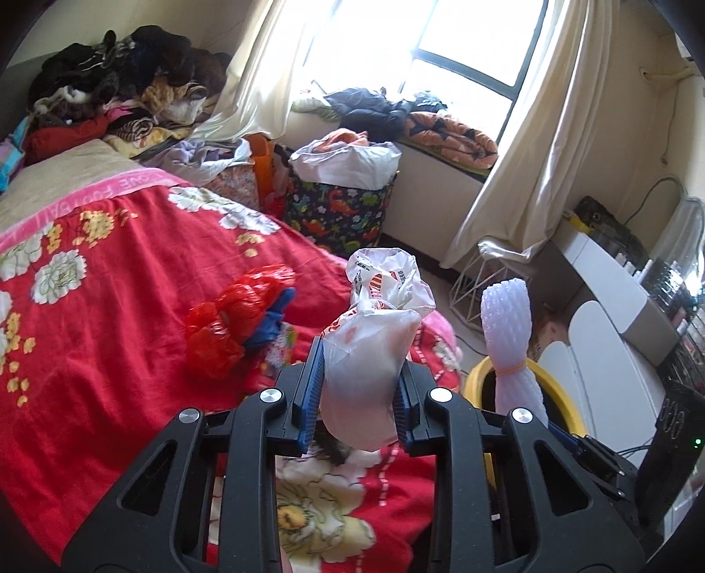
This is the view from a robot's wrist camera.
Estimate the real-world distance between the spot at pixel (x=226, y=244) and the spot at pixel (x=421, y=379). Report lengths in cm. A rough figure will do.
37 cm
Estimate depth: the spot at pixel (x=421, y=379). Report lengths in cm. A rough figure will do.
8 cm
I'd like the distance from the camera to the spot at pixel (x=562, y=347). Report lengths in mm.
720 mm
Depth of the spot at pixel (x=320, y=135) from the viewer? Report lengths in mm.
1484 mm
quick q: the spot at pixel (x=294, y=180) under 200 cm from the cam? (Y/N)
Y
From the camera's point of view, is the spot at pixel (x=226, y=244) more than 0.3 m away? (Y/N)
Y
